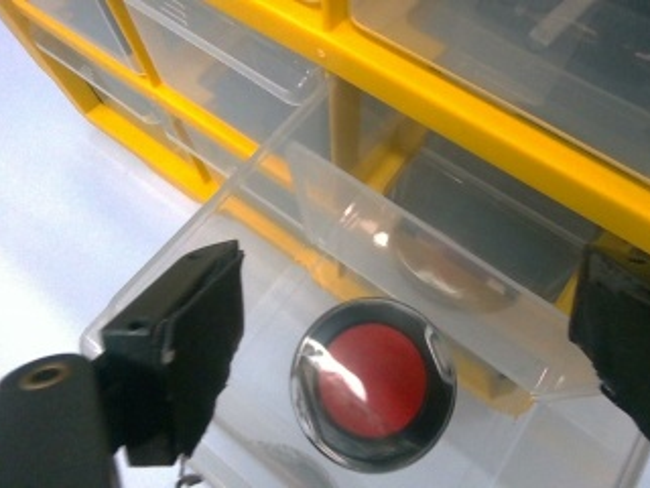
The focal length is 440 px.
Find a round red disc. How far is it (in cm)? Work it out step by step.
Location: (374, 371)
Endpoints: (372, 324), (372, 438)
Apparent size = 438 - 324 = 114 px
True size ≈ 4.1 cm
Distance from the camera = focal length · true size / apparent size = 440 · 4.1 / 114 = 15.8 cm
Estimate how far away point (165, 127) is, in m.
0.257
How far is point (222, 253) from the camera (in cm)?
9.1
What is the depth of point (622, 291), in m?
0.078
